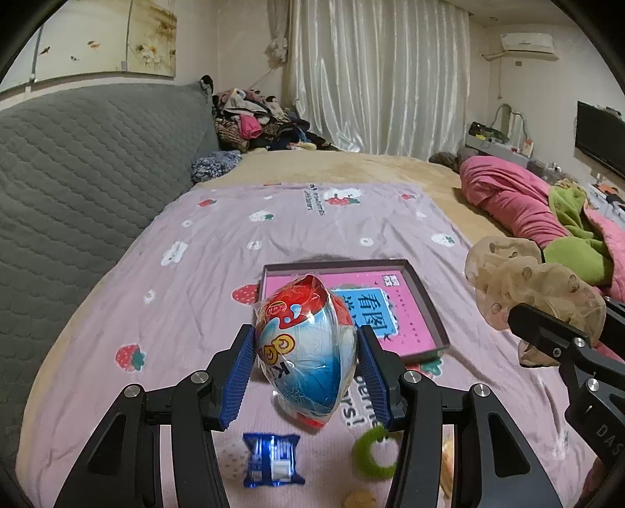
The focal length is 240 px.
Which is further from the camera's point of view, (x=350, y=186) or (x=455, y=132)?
(x=455, y=132)

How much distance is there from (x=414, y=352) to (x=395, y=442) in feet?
0.515

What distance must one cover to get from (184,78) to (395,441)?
2178mm

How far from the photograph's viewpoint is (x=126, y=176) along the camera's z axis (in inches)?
24.14

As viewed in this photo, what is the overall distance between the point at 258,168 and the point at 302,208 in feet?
2.015

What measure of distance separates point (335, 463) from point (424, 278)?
0.410m

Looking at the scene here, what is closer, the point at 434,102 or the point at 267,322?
the point at 267,322

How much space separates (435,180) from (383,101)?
1659 mm

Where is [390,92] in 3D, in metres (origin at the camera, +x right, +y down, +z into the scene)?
(0.886, -1.914, 2.010)

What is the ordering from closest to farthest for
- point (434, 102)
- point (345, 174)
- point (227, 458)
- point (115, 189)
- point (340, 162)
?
point (227, 458) → point (115, 189) → point (345, 174) → point (340, 162) → point (434, 102)

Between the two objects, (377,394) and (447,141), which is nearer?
(377,394)

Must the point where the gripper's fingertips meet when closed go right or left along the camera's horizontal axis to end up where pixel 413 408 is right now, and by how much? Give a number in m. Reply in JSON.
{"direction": "right", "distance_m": 0.033}

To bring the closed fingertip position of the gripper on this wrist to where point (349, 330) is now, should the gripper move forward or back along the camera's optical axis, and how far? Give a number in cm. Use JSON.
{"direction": "back", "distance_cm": 2.2}

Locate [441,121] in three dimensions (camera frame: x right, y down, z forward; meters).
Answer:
(1.626, -1.791, 2.226)

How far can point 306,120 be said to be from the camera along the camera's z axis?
2152mm

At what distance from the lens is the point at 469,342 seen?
0.349 metres

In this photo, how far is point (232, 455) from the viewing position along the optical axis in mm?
221

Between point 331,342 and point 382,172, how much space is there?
1.218 metres

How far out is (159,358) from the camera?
0.323 m

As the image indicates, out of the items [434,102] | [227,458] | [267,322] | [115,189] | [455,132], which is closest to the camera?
[267,322]

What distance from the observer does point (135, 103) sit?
1.980 ft

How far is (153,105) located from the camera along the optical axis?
72.0 centimetres

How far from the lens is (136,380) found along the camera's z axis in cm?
28.2

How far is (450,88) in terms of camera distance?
1937 mm

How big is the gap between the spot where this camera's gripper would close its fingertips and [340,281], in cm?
36.1

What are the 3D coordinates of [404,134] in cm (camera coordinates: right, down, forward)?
(109.6, -153.0, 231.9)

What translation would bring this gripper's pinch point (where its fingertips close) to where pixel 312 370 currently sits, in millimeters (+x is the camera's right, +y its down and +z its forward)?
(2, 8, -37)
